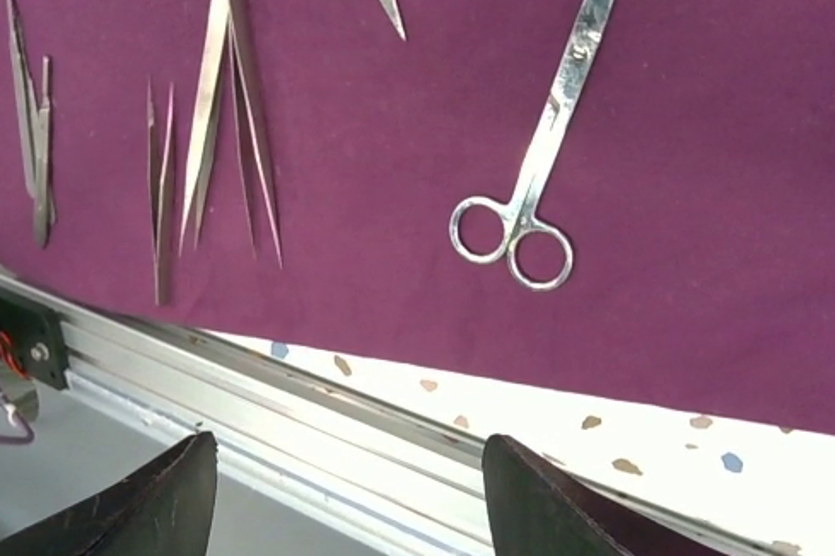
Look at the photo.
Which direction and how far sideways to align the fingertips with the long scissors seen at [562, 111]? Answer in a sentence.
My estimate is 7.5cm to the right.
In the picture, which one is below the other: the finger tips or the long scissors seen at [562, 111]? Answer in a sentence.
The finger tips appear below the long scissors seen at [562, 111] in the picture.
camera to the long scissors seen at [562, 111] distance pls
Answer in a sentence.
The depth is 23.7cm.
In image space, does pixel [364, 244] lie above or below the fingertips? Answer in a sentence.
Pixel [364, 244] appears above the fingertips in the picture.
